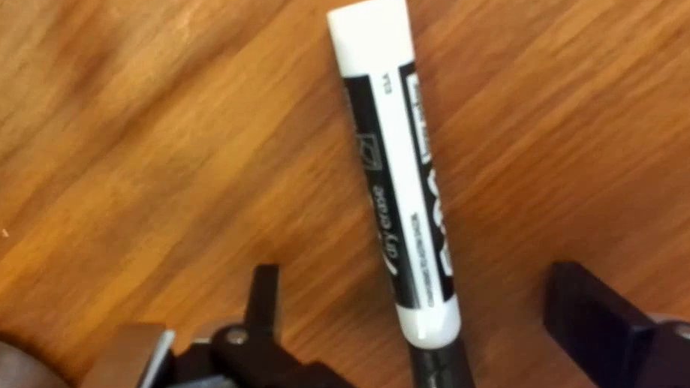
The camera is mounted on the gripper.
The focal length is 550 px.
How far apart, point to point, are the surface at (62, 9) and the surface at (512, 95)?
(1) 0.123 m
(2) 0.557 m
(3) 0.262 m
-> 1
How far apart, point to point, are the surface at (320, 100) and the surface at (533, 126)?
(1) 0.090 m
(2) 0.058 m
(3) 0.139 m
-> 2
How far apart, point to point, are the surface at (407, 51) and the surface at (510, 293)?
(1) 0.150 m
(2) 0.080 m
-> 2
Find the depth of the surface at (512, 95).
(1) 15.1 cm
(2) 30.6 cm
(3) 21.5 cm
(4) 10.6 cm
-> 1
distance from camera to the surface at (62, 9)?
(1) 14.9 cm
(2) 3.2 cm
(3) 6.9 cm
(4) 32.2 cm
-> 1
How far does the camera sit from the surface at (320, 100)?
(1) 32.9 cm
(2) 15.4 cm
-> 2
